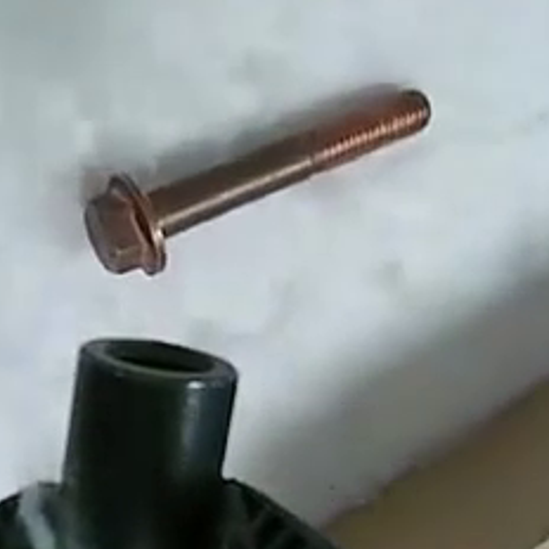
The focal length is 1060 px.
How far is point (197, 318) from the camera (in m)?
0.25
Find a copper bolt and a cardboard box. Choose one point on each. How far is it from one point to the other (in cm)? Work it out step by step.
Copper bolt: pixel (252, 183), depth ≈ 23.7 cm
Cardboard box: pixel (531, 457), depth ≈ 25.8 cm
Offset in the image plane ≈ 9.3 cm
Depth offset = 25.8 - 23.7 = 2.1 cm
Straight-line distance = sqrt(offset in the image plane^2 + depth offset^2) = sqrt(9.3^2 + 2.1^2) = 9.5 cm
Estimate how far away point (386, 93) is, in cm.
24.9
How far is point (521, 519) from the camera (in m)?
0.24
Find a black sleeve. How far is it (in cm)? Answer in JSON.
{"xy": [152, 424], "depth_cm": 12.4}
